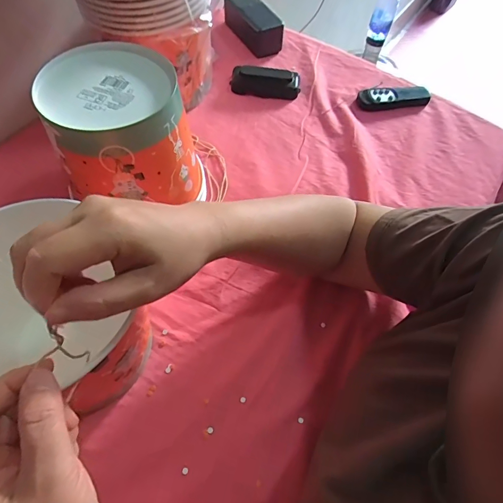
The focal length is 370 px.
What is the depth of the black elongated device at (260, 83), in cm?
58.3
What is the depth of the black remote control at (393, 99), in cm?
58.8
